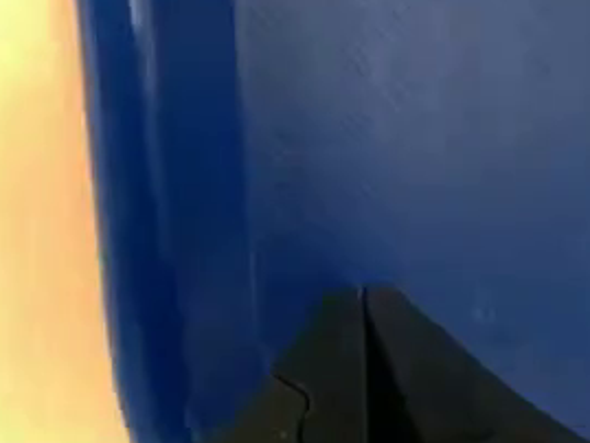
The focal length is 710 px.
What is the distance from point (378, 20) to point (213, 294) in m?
0.05

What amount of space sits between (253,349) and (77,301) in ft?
0.10

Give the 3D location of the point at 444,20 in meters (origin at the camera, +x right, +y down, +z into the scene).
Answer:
(0.024, -0.033, 0.115)

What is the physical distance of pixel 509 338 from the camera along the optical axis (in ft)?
0.40

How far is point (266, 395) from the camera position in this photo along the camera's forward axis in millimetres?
70

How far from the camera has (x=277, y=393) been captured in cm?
7.0

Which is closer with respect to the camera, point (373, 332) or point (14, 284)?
point (373, 332)

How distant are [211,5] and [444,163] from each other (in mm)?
46

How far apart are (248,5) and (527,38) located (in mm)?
46

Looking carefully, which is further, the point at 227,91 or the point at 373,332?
the point at 227,91

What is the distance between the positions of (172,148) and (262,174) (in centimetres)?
1.6

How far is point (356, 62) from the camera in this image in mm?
115

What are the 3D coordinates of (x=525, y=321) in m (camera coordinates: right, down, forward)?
(0.039, 0.017, 0.123)

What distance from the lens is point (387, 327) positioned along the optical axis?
88mm

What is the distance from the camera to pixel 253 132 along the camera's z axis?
11.7cm

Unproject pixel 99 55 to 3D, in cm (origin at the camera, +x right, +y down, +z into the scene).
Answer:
(-3.2, -2.7, 11.5)

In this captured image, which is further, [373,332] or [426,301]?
[426,301]

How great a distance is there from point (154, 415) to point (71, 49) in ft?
0.21

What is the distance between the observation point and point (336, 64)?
0.379 feet

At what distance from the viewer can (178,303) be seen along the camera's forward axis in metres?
0.12

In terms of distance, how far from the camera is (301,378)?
2.89 inches
